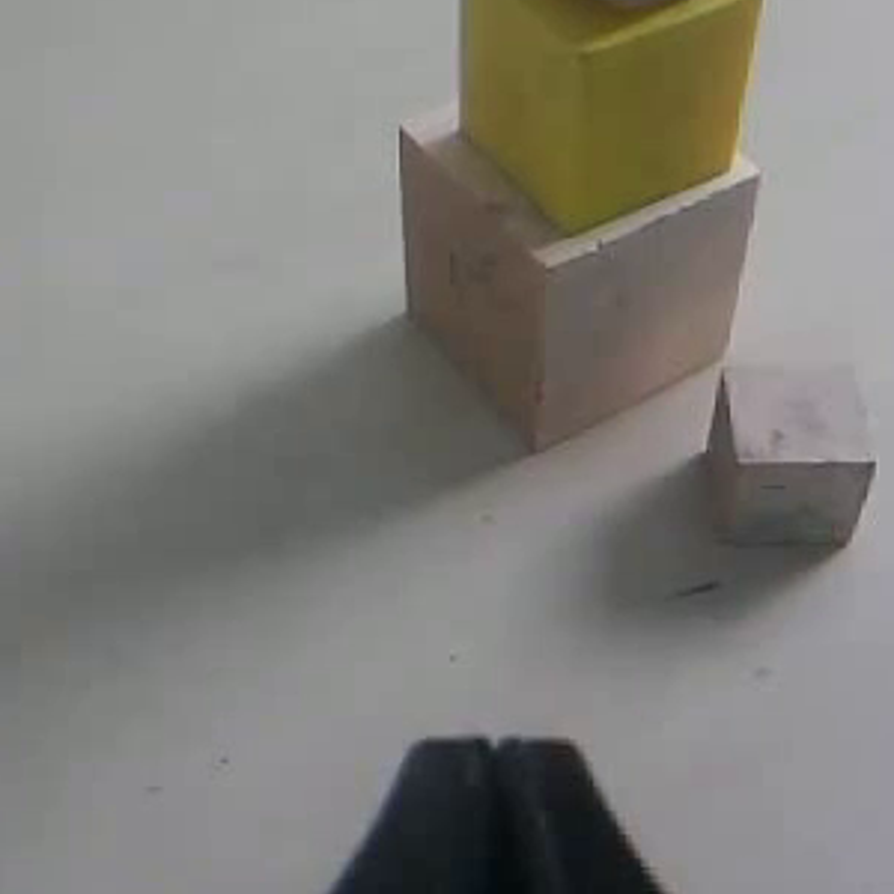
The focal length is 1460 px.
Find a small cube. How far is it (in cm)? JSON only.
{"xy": [791, 463], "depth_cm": 41.9}
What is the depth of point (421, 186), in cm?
45.4
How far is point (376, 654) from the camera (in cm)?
41.9
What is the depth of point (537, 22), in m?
0.383
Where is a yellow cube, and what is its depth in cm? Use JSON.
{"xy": [606, 105], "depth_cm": 38.9}
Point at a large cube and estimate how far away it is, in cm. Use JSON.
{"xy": [561, 323], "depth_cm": 43.0}
